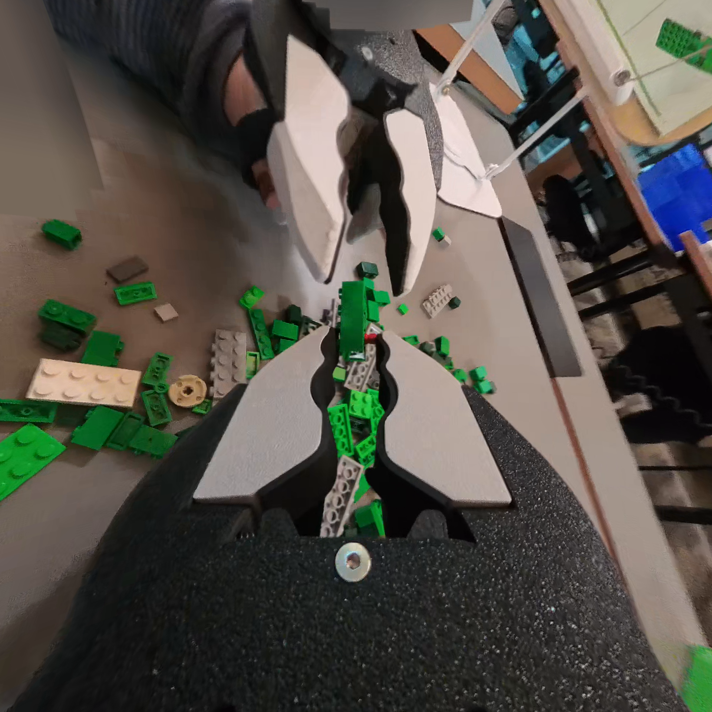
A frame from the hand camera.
How far back from the lens is point (x=481, y=332)?
A: 546 millimetres
B: 322 millimetres
-> B: 322 millimetres
How much distance separates the camera from point (x=288, y=321)?
A: 190 millimetres
B: 70 millimetres
C: 115 millimetres
-> A: 190 millimetres
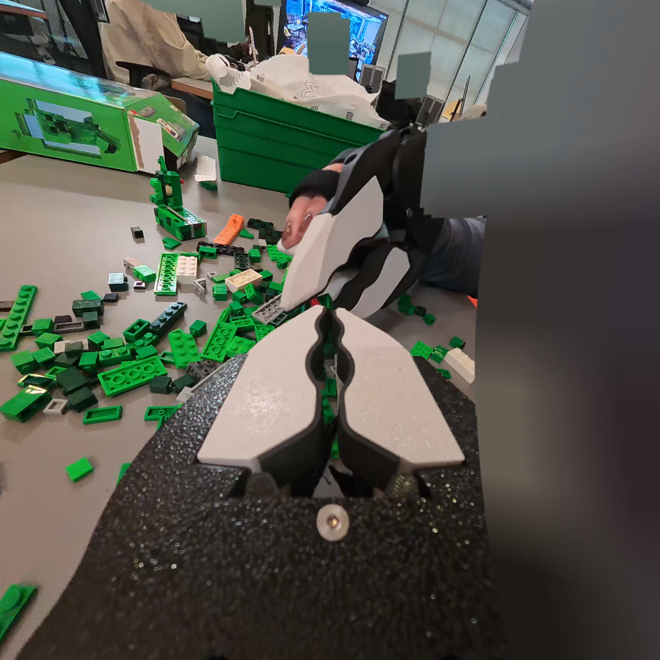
How far back from the lens is point (x=128, y=96)?
A: 219 millimetres
B: 408 millimetres
-> B: 408 millimetres
How much distance separates the camera from point (x=207, y=342)?
A: 200 millimetres
B: 383 millimetres
-> A: 200 millimetres
